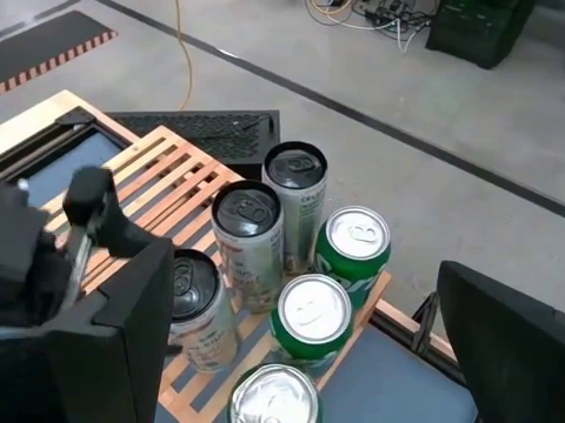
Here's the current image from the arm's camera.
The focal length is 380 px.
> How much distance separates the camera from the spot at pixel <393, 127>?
Roughly 1.971 m from the viewpoint.
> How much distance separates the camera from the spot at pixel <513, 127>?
Roughly 1.945 m from the viewpoint.
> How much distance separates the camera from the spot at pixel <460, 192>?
Roughly 1.691 m from the viewpoint.
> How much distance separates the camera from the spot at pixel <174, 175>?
Roughly 0.519 m from the viewpoint.
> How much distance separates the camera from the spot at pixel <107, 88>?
Roughly 2.219 m from the viewpoint.
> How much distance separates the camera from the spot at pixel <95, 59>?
Roughly 2.397 m from the viewpoint.
